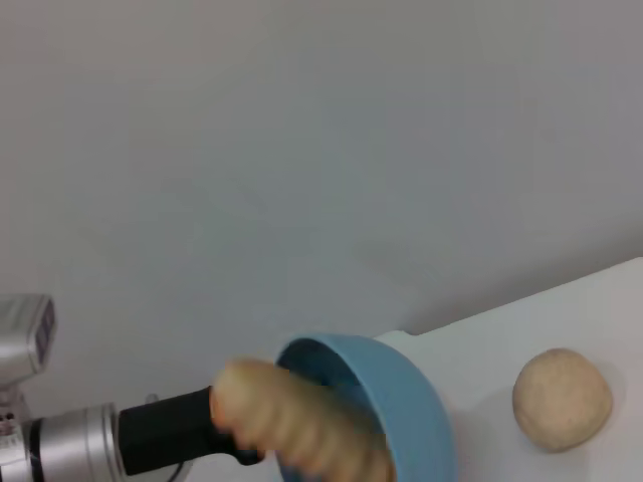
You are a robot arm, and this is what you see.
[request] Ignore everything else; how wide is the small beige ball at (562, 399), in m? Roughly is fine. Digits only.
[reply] 0.06
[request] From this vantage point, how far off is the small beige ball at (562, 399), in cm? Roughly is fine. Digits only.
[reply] 36
